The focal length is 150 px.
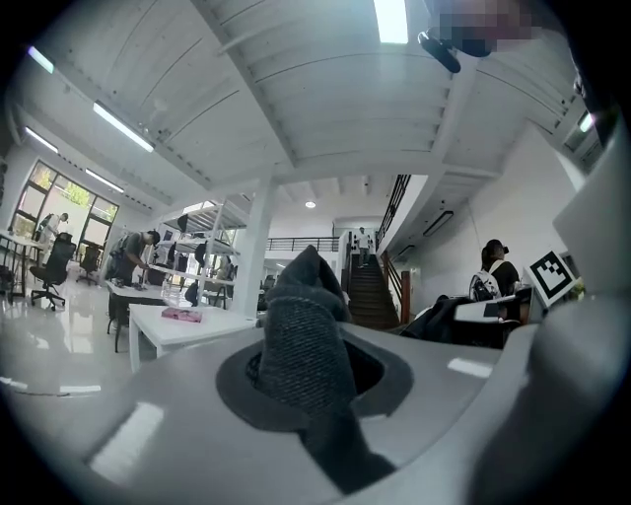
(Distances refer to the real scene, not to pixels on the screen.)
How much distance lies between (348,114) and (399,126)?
63.4cm

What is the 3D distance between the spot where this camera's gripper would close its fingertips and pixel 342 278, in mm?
3326

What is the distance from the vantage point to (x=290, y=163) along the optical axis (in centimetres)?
189.7

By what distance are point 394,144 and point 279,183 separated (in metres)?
1.778

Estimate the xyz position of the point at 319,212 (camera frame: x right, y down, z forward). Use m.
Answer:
(0.528, -2.079, 8.222)

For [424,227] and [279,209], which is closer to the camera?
[424,227]

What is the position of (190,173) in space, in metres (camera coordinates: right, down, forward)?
(-2.208, -1.407, 2.114)

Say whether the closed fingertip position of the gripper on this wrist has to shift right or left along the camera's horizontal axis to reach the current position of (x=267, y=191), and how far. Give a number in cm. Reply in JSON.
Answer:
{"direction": "left", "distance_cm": 61.6}

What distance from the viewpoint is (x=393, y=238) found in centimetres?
397.9

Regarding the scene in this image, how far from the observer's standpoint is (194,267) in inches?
218.58

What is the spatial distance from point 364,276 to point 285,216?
5.687 m

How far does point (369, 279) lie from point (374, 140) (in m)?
4.316

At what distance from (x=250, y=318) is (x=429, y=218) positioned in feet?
13.737

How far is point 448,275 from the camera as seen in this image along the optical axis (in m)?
3.006

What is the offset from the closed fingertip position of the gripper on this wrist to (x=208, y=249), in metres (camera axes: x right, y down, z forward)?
(-1.080, -0.055, 1.271)

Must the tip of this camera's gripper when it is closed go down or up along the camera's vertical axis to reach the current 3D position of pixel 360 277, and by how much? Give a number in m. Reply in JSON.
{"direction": "down", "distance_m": 0.960}

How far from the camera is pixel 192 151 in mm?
1766

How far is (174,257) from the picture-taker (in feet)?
5.073

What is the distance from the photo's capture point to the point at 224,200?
1.546 metres

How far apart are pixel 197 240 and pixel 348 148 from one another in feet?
7.342

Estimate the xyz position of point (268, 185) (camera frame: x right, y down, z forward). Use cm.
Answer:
(-60.6, -91.9, 201.1)

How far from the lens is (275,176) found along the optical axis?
2.089m

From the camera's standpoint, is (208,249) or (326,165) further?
(326,165)

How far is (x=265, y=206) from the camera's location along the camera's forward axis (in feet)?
6.411

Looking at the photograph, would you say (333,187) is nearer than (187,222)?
No

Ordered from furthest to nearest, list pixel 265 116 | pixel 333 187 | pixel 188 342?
pixel 333 187 → pixel 265 116 → pixel 188 342

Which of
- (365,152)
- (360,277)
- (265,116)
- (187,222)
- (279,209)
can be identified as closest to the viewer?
(265,116)
